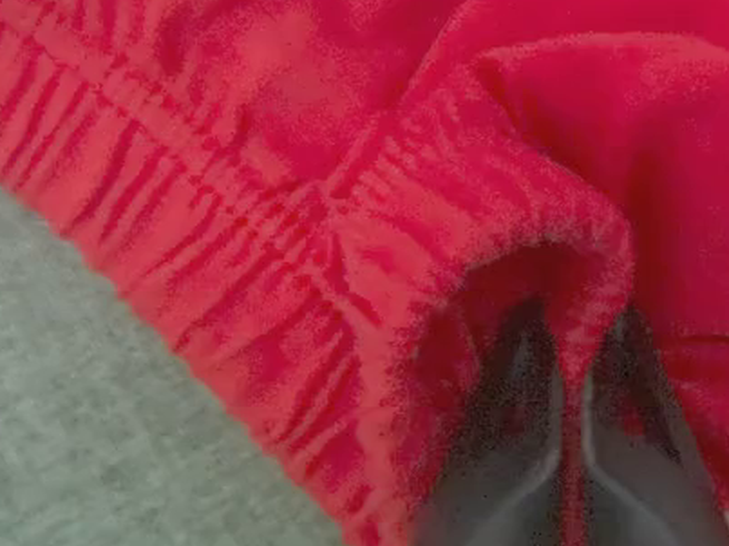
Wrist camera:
Input: what depth is the spot at (64, 480) at
Output: As far as I can tell, the spot at (64, 480) is 10.4 cm from the camera.
Input: Please estimate how far the spot at (53, 499) lies from the spot at (85, 252).
Output: The spot at (53, 499) and the spot at (85, 252) sit about 2.8 cm from each other.
Input: Estimate the distance from the camera to the spot at (113, 205).
Output: As far as I can tell, the spot at (113, 205) is 11.2 cm from the camera.
Input: Distance of the spot at (693, 355) from the lens?
Output: Looking through the camera, the spot at (693, 355) is about 10.0 cm away.
Input: I want to know how far the spot at (53, 499) is from the camera.
Output: The scene depth at the spot at (53, 499) is 10.3 cm.
Input: At what distance from the camera does the spot at (85, 252) appear?
Output: The camera's distance to the spot at (85, 252) comes out to 11.2 cm.
Input: Please estimate how far the spot at (64, 480) lies from the spot at (156, 214).
Output: Going straight from the spot at (64, 480) to the spot at (156, 214) covers 3.1 cm.
Input: Can you tell if the spot at (662, 221) is more than 7 cm away from the camera? (Y/N)
Output: Y
